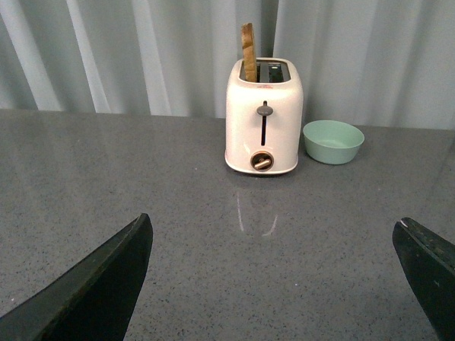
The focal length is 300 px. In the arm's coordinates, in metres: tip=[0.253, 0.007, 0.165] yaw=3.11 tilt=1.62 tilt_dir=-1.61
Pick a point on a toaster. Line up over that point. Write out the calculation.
Toaster: pixel (264, 116)
Where the gripper would land: below the picture
Gap right in the picture ≈ 0.028 m
Gap up in the picture ≈ 0.360 m
Picture right, in the arm's axes = (cos(yaw), sin(yaw)) = (cos(3.11), sin(3.11)) = (-1.000, 0.032)
Picture up, in the arm's axes = (-sin(yaw), cos(yaw)) = (-0.032, -1.000)
Move = gap right * picture right + gap up * picture up = 0.028 * (-1.000, 0.032) + 0.360 * (-0.032, -1.000) = (-0.040, -0.359) m
Goal = tip + move = (0.253, 0.007) + (-0.040, -0.359) = (0.213, -0.352) m
Distance to move = sqrt((-0.040)^2 + (-0.359)^2) = 0.361 m
Lined up to begin with (within 0.02 m)? 0.361 >= 0.02, so no
